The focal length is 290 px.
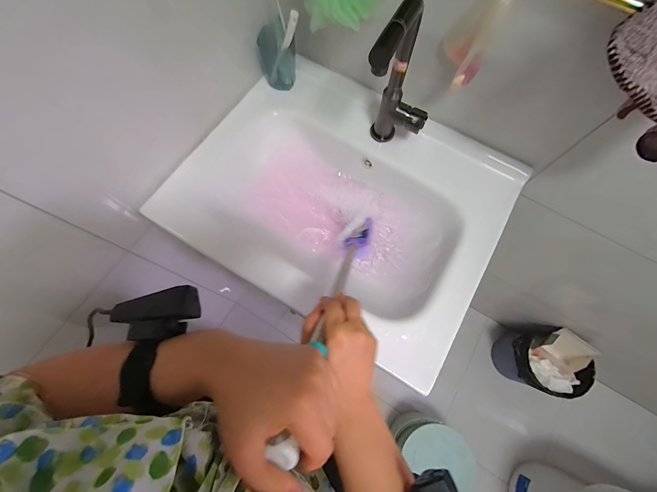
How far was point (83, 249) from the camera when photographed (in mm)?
531

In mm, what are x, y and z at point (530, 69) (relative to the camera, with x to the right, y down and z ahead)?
(351, -307, 497)

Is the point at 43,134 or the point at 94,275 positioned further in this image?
the point at 94,275

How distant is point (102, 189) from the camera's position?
20.43 inches

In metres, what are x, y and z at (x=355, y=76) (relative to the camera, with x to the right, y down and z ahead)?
(0.059, -0.370, 0.622)

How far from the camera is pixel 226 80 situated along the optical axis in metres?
0.600

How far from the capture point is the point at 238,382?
0.681 ft

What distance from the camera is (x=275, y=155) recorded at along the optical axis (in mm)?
625

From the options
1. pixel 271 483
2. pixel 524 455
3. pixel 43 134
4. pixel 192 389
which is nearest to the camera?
pixel 271 483

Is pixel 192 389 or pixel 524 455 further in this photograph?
pixel 524 455

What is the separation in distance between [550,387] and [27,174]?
1.552m

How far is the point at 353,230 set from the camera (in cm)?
62.4

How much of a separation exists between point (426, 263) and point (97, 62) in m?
0.634

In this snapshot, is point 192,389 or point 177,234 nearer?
point 192,389

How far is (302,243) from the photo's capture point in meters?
0.667

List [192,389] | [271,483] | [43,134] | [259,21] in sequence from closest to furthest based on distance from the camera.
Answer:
[271,483] → [192,389] → [43,134] → [259,21]

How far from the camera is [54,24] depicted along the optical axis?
34.5cm

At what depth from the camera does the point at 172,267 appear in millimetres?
652

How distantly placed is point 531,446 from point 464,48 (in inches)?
64.69

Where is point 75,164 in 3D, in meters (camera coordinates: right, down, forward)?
(-0.413, -0.133, 0.466)

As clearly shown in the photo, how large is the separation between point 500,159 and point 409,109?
0.234m

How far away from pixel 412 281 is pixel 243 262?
37.5 cm

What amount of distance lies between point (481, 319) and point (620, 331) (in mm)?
483
